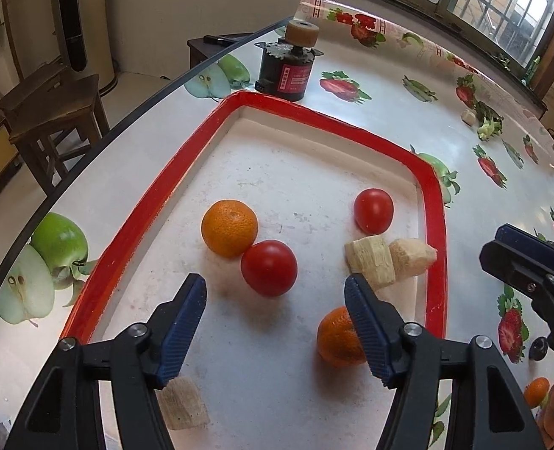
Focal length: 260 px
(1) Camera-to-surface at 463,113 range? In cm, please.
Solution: The camera sees the surface at 463,113 at a depth of 37 cm.
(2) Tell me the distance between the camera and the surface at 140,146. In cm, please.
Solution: In camera coordinates, the surface at 140,146 has a depth of 18 cm.
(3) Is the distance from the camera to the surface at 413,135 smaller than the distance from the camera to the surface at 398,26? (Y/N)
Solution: Y
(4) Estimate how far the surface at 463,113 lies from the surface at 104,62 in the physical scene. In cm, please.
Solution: The vector from the surface at 104,62 to the surface at 463,113 has a length of 197 cm.
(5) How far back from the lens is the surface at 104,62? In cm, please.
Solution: The surface at 104,62 has a depth from the camera of 123 cm.
